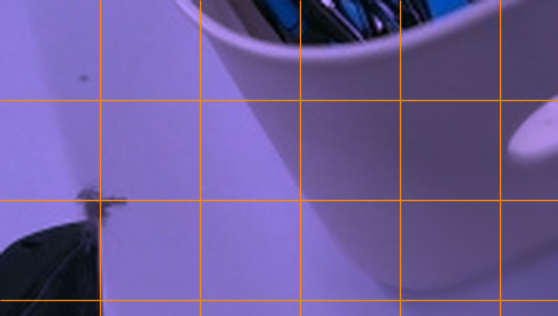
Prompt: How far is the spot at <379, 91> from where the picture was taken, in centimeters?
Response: The z-distance from the camera to the spot at <379, 91> is 10.9 centimetres.

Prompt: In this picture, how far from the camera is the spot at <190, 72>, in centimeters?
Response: Relative to the camera, the spot at <190, 72> sits at a depth of 30.6 centimetres.

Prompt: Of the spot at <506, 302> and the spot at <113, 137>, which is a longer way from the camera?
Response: Between the spot at <506, 302> and the spot at <113, 137>, the one lying at greater depth is the spot at <113, 137>.

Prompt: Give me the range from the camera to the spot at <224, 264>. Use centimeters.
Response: From the lens, the spot at <224, 264> is about 25.5 centimetres away.

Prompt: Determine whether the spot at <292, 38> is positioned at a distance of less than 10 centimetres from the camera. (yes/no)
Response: No.

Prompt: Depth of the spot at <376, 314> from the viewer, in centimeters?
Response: The distance between the lens and the spot at <376, 314> is 23.1 centimetres.

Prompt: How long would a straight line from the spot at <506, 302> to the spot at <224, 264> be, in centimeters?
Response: Straight-line distance, the spot at <506, 302> to the spot at <224, 264>: 10.3 centimetres.

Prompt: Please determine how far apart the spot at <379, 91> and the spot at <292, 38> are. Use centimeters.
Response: Taking depth into account, the spot at <379, 91> and the spot at <292, 38> are 16.0 centimetres apart.

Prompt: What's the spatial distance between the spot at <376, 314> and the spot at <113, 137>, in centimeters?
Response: The spot at <113, 137> lies at a distance from the spot at <376, 314> of about 14.2 centimetres.

